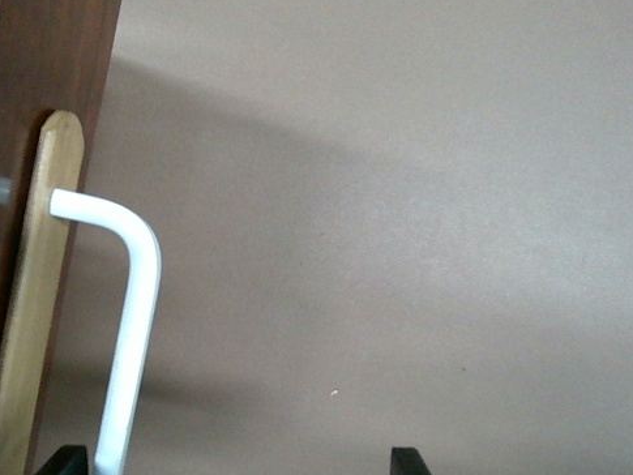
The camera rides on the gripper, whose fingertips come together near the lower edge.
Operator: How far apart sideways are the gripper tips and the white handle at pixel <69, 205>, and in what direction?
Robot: 0.044m left
